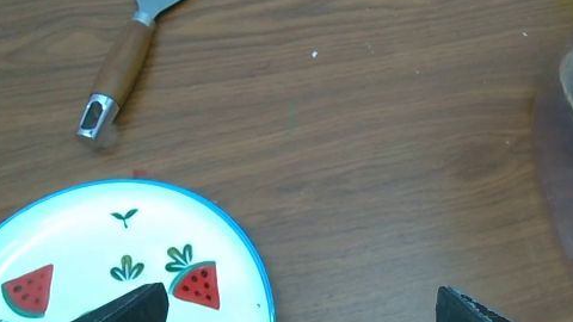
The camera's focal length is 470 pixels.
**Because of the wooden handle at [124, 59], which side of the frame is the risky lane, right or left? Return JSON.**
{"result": "left"}

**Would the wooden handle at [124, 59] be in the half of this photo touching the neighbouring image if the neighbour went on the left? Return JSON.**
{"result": "yes"}

